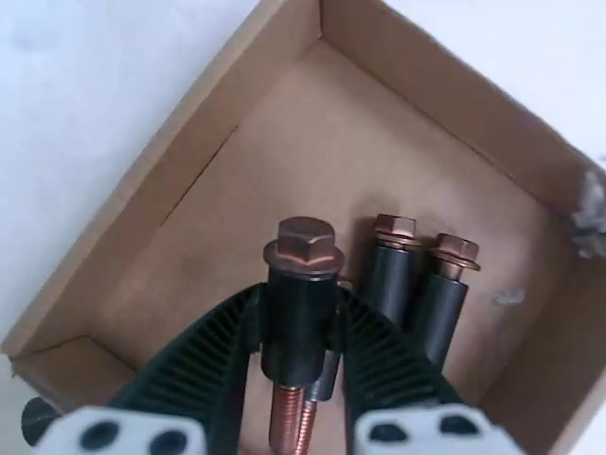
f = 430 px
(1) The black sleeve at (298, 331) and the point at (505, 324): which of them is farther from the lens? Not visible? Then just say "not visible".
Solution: The point at (505, 324)
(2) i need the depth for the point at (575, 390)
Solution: 14.2 cm
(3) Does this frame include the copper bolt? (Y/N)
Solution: Y
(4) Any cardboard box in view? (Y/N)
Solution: Y
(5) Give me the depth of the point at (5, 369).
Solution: 17.8 cm
